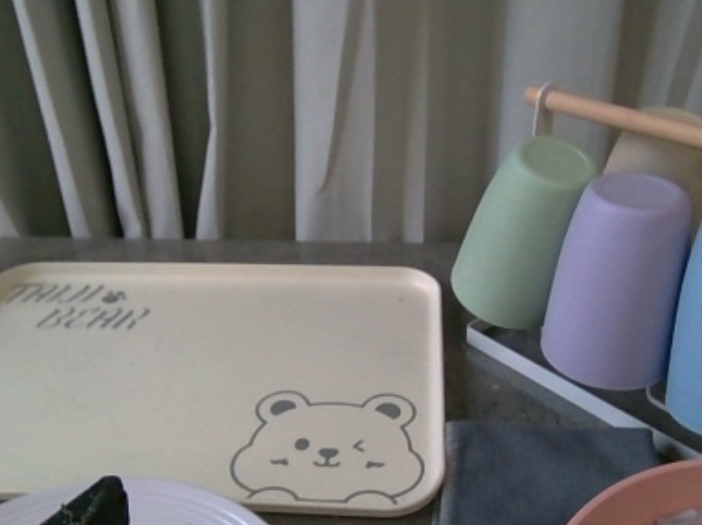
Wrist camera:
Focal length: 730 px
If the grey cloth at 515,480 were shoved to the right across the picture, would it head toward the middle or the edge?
the edge
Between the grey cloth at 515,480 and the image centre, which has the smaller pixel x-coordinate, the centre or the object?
the centre
